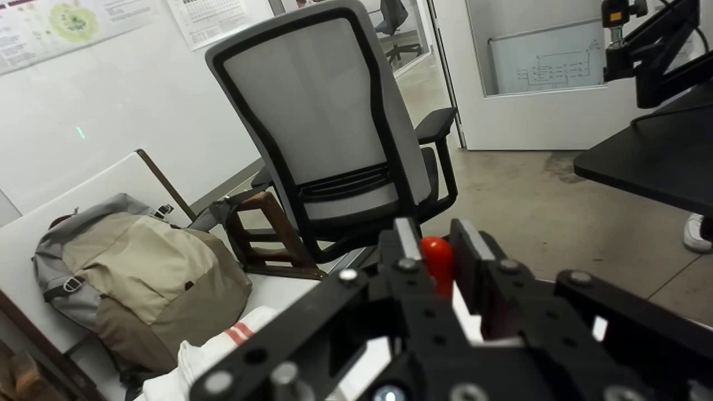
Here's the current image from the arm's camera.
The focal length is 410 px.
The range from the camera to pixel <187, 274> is 0.9 meters.
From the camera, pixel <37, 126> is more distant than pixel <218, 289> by 1.5 meters.
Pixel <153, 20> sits 2.7 meters from the camera.
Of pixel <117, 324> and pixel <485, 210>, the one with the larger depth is pixel <485, 210>.
